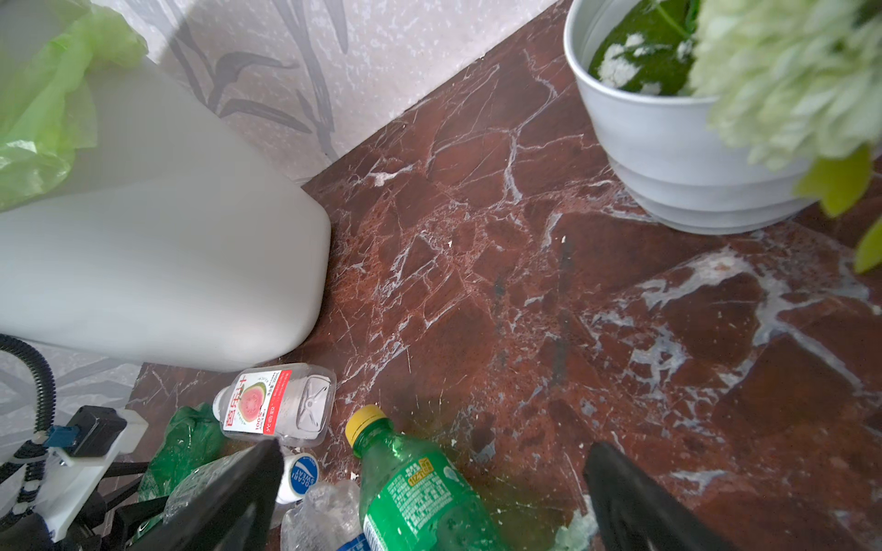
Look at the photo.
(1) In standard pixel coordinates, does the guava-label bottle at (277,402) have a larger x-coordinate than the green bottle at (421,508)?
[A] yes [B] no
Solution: B
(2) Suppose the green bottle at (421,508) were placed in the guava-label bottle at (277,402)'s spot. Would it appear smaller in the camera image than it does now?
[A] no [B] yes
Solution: B
